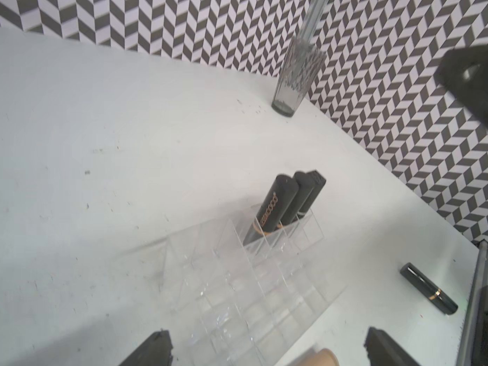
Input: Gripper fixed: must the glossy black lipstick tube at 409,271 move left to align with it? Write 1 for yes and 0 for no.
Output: 1
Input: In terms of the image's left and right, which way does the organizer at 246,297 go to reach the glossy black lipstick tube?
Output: right
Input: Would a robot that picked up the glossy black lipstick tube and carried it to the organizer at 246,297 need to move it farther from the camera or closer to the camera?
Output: closer
